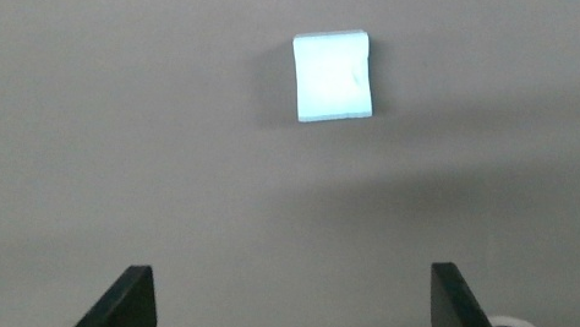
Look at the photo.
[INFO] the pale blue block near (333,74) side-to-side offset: 1.7 cm to the right
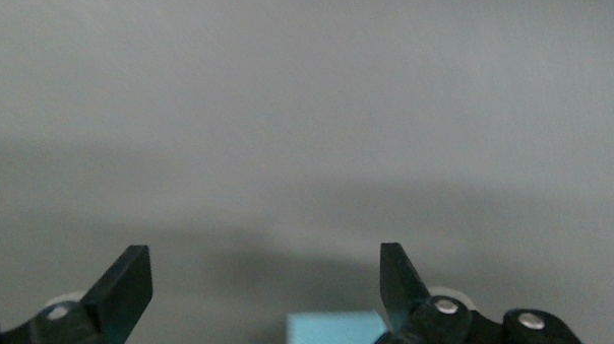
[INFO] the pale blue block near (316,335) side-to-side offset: 2.3 cm to the right
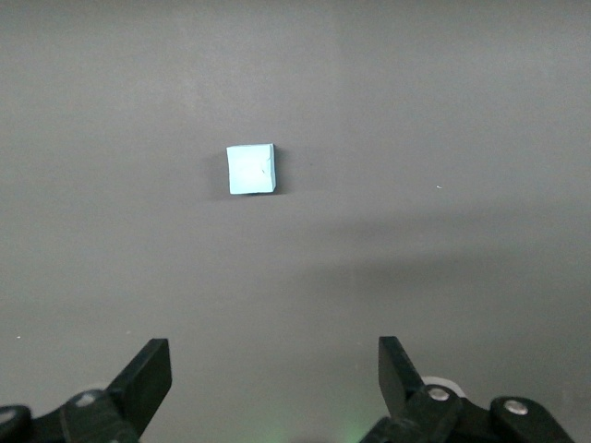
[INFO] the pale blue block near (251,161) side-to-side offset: 5.2 cm to the left
